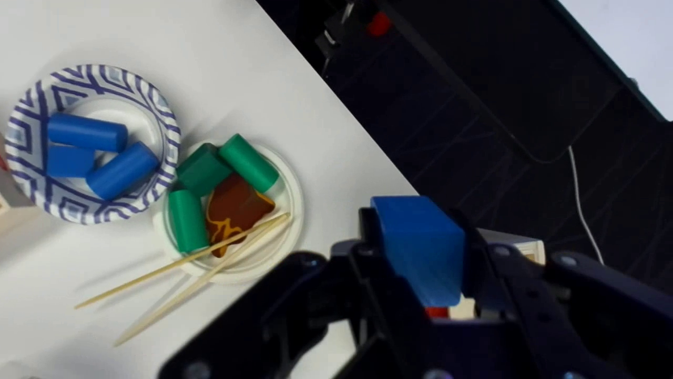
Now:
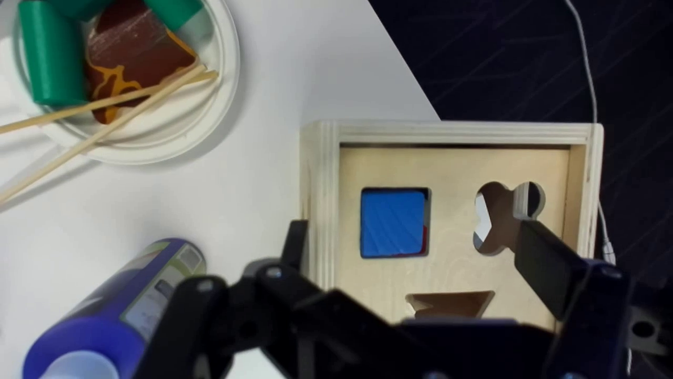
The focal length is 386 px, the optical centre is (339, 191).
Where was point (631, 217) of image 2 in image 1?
[625, 243]
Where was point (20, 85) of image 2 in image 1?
[167, 241]
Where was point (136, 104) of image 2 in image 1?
[239, 242]
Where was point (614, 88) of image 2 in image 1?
[586, 132]
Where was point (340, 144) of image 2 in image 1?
hidden
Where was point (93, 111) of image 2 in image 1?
[212, 251]
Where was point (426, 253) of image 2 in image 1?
hidden
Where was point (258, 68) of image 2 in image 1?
[314, 204]
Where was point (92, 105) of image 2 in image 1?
[213, 247]
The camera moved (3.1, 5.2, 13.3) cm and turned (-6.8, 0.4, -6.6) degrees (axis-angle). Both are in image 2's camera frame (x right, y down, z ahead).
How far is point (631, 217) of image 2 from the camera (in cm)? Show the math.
Same point in image 1: (625, 243)
Lens distortion: small
Corrected for the turn = (625, 243) rotated by (6.8, -0.4, 6.6) degrees = (612, 228)
Parallax in x = 612 − 631 = -19 px
Pixels from centre = 612 − 339 = 273 px
Depth = (focal length × move right − pixels from centre × move ahead) / parallax = (386 × 3.1 − 273 × 13.3) / (-19) = (1196.6 − 3630.9) / (-19) = -2434.3 / (-19) = 128.1 cm
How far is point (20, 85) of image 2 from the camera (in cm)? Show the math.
Same point in image 1: (167, 241)
Lens distortion: small
Corrected for the turn = (167, 241) rotated by (6.8, -0.4, 6.6) degrees = (163, 175)
Parallax in x = 163 − 20 = 143 px
Pixels from centre = 163 − 339 = -176 px
Depth = (focal length × move right − pixels from centre × move ahead) / parallax = (386 × 3.1 − (-176) × 13.3) / 143 = (1196.6 − (-2340.8)) / 143 = 3537.4 / 143 = 24.7 cm
